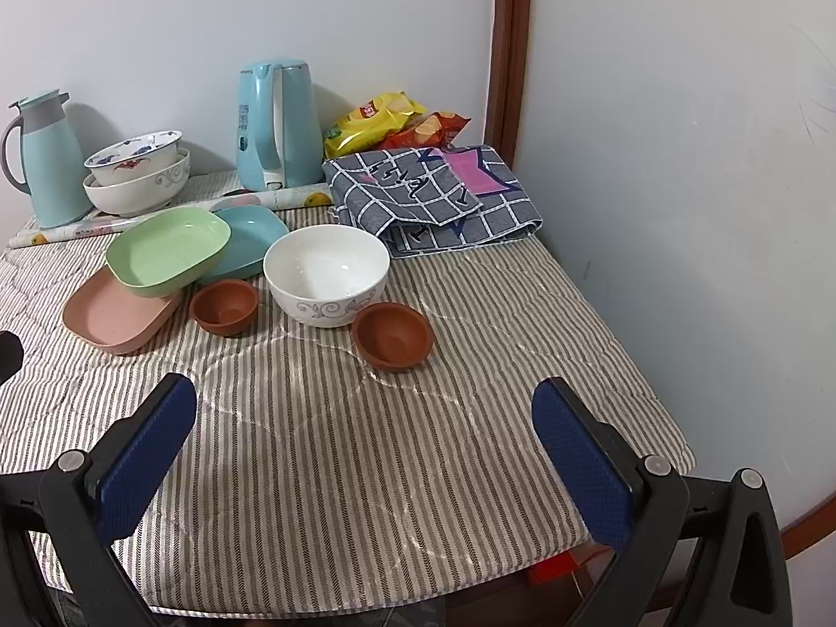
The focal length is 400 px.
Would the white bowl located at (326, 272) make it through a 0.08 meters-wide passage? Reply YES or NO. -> NO
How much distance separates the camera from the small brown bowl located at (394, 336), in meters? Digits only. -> 0.36
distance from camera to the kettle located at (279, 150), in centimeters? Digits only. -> 55
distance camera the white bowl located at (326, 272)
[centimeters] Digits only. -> 42
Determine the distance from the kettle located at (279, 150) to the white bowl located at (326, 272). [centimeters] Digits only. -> 23
